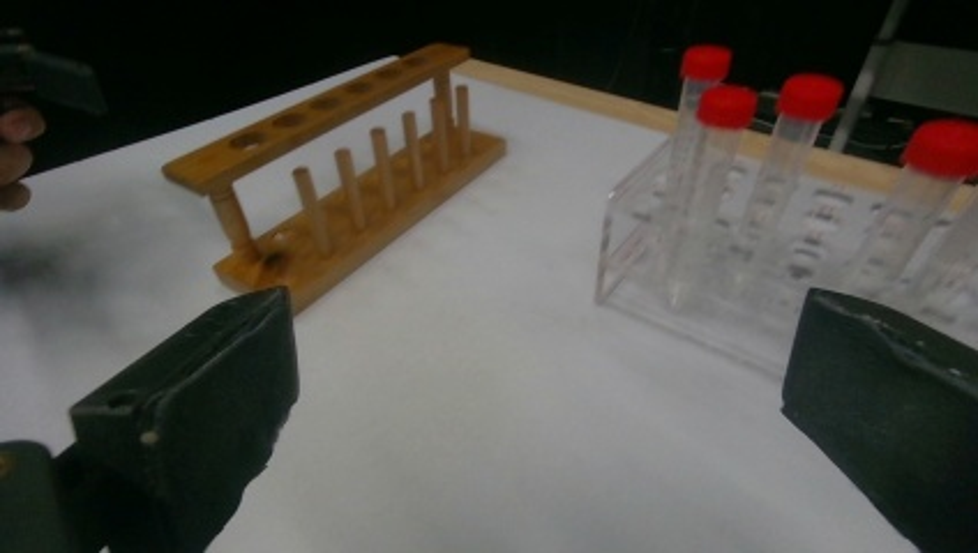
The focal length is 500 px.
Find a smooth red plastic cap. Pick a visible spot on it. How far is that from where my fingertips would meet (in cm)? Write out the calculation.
Where the fingertips would meet: pixel (527, 305), depth ≈ 11.2 cm
Smooth red plastic cap: pixel (727, 102), depth ≈ 19.3 cm
Ahead = object depth − fingertip depth = 19.3 − 11.2 = 8.1 cm
Right of the fingertips ≈ 8.4 cm
Down from the fingertips ≈ -7.4 cm
Total distance = √(ahead² + right² + down²) = √(8.1² + 8.4² + (-7.4)²) = 13.8 cm
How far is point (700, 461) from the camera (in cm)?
21.5
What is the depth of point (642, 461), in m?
0.216
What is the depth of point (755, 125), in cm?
182.2
